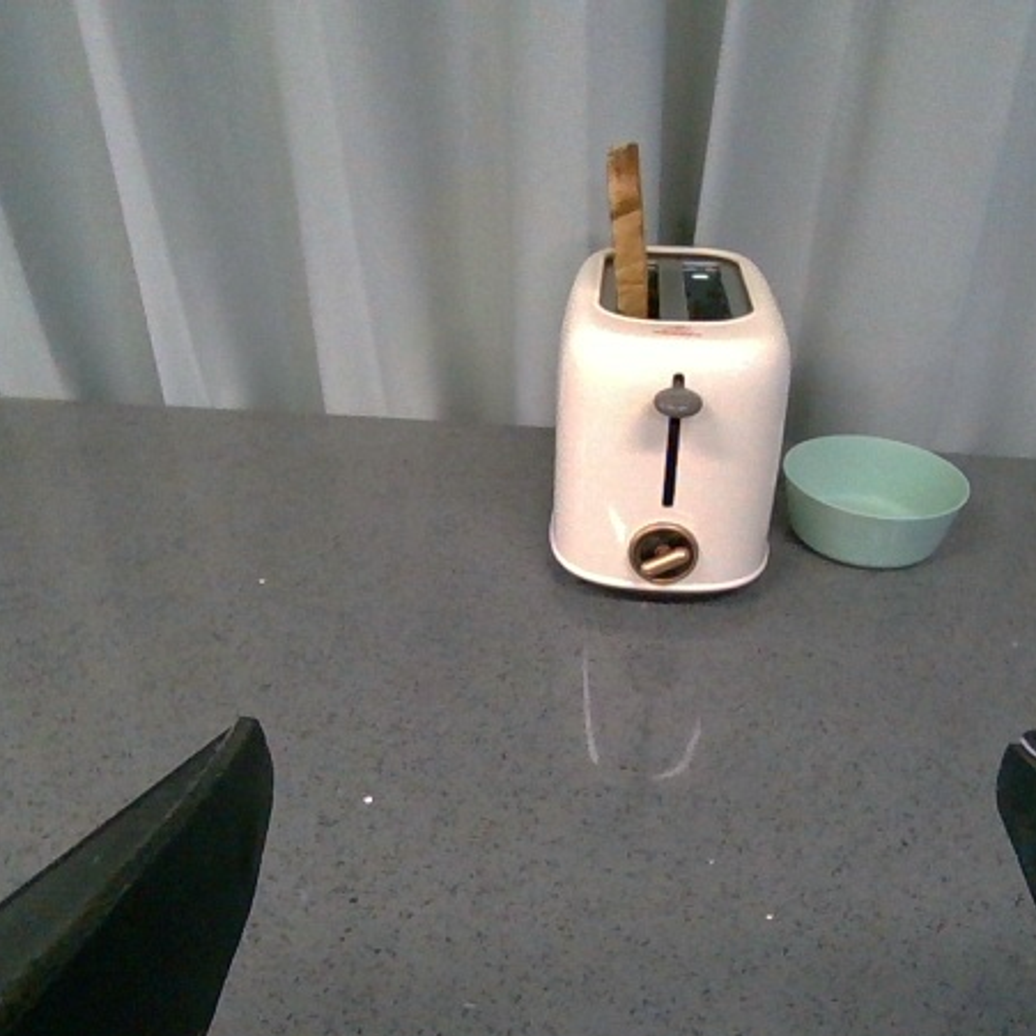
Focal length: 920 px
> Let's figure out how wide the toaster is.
4.9 inches
